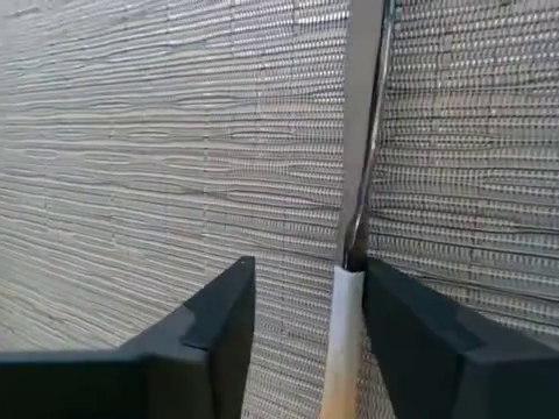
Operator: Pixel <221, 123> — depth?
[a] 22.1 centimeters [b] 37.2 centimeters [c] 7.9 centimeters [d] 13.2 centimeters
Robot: [d] 13.2 centimeters
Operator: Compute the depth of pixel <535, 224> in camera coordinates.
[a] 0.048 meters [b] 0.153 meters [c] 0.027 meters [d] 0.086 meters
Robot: [d] 0.086 meters
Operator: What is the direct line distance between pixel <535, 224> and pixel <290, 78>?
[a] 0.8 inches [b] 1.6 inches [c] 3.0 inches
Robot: [c] 3.0 inches
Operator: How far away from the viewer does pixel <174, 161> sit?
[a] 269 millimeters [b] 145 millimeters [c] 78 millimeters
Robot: [b] 145 millimeters
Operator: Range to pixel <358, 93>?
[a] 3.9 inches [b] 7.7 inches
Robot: [a] 3.9 inches
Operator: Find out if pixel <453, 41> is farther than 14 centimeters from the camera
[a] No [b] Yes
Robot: [a] No
